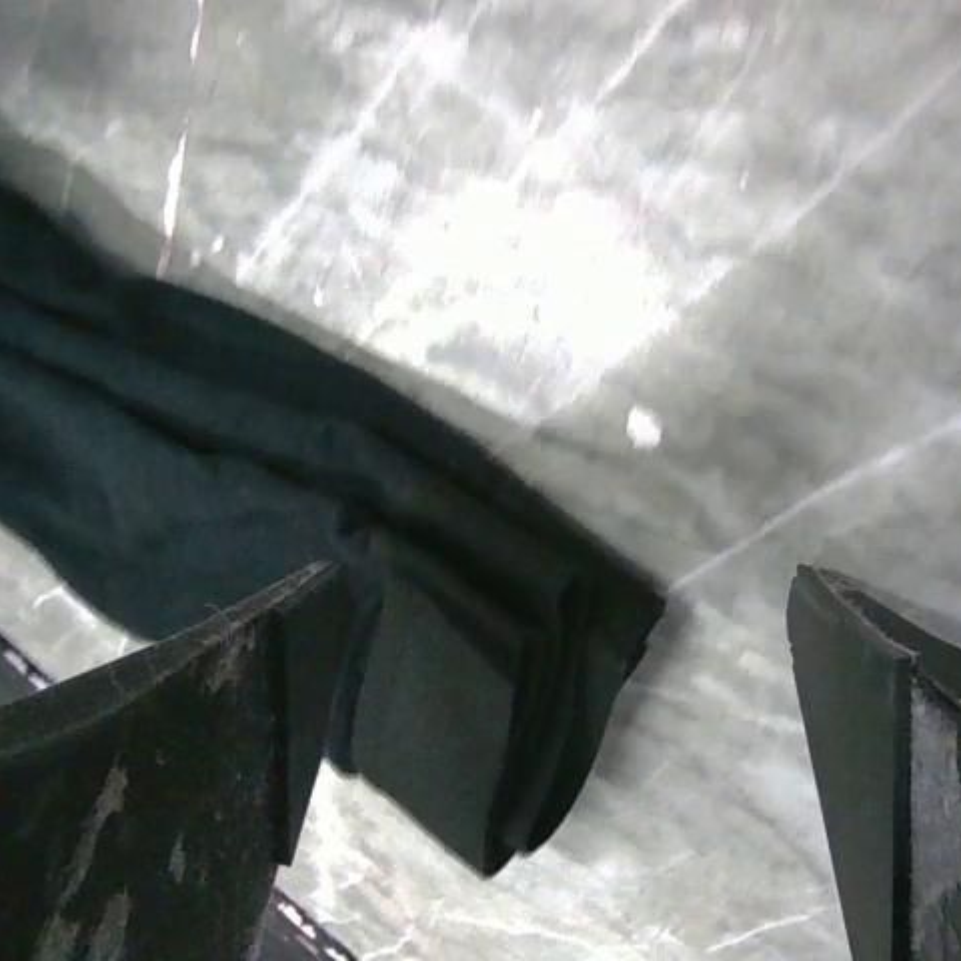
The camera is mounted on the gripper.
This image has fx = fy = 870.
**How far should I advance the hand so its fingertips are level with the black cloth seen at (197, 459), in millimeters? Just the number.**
42

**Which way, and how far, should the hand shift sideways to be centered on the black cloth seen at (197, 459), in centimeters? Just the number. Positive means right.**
-8.3

